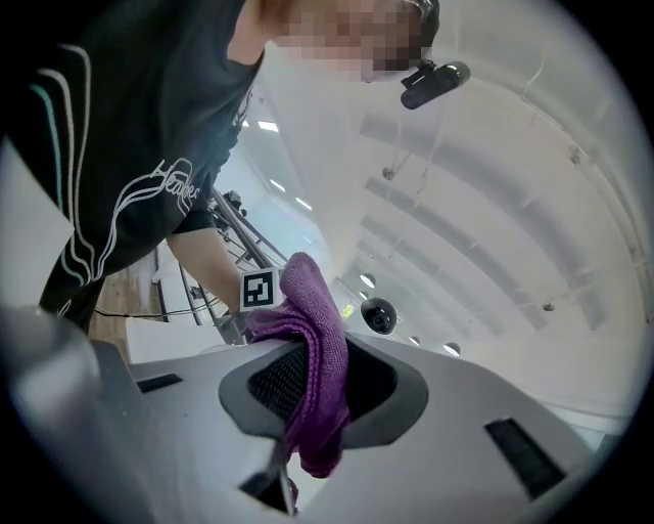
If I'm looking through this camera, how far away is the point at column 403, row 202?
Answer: It's 3.30 metres away.
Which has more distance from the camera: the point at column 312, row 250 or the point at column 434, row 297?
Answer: My answer is the point at column 312, row 250.
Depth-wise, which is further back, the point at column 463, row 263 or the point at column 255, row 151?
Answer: The point at column 255, row 151 is farther.
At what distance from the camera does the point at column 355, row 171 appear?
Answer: 3.37 metres or so.
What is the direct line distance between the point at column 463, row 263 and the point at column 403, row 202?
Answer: Roughly 2.07 metres.
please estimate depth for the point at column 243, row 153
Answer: The camera is 4.88 metres from the point at column 243, row 153.
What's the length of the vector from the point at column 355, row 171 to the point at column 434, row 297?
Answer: ~4.71 metres
